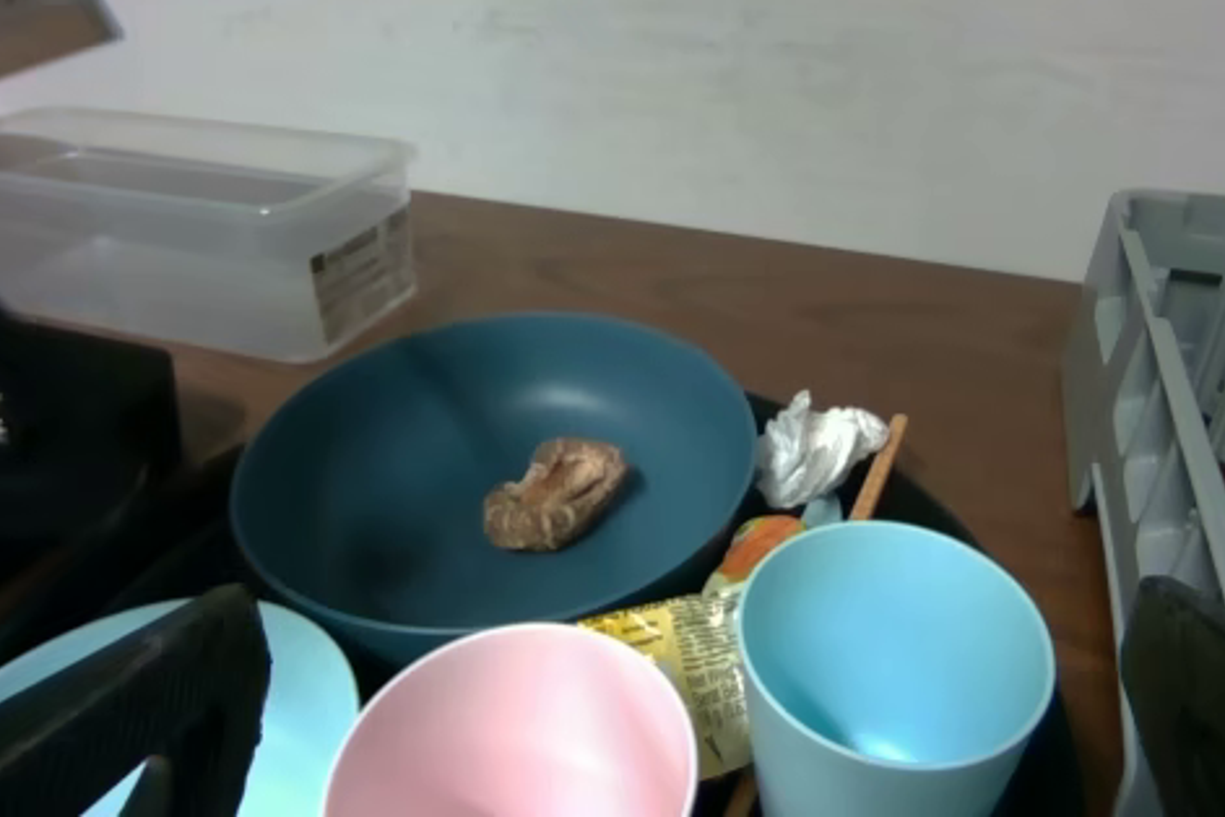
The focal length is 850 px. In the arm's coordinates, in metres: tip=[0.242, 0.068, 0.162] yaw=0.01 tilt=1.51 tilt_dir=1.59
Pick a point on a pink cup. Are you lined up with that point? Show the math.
Pink cup: at (531, 722)
Where the gripper would land if lowered vertically: below the picture
Gap right in the picture ≈ -0.044 m
Gap up in the picture ≈ 0.075 m
Picture right, in the arm's axes = (cos(yaw), sin(yaw)) = (cos(0.01), sin(0.01)) = (1.000, 0.010)
Picture up, in the arm's axes = (-sin(yaw), cos(yaw)) = (-0.010, 1.000)
Move = gap right × picture right + gap up × picture up = -0.044 × (1.000, 0.010) + 0.075 × (-0.010, 1.000) = (-0.045, 0.075) m
Target = tip + move = (0.242, 0.068) + (-0.045, 0.075) = (0.197, 0.143) m
Distance to move = √((-0.045)² + 0.075²) = 0.087 m
Lined up (within 0.02 m)? 0.087 ≥ 0.02, so no
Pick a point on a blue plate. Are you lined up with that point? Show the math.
Blue plate: at (417, 428)
Where the gripper would land if lowered vertically: below the picture
Gap right in the picture ≈ -0.136 m
Gap up in the picture ≈ 0.264 m
Picture right, in the arm's axes = (cos(yaw), sin(yaw)) = (cos(0.01), sin(0.01)) = (1.000, 0.010)
Picture up, in the arm's axes = (-sin(yaw), cos(yaw)) = (-0.010, 1.000)
Move = gap right × picture right + gap up × picture up = -0.136 × (1.000, 0.010) + 0.264 × (-0.010, 1.000) = (-0.139, 0.263) m
Target = tip + move = (0.242, 0.068) + (-0.139, 0.263) = (0.103, 0.331) m
Distance to move = √((-0.139)² + 0.263²) = 0.297 m
Lined up (within 0.02 m)? 0.297 ≥ 0.02, so no
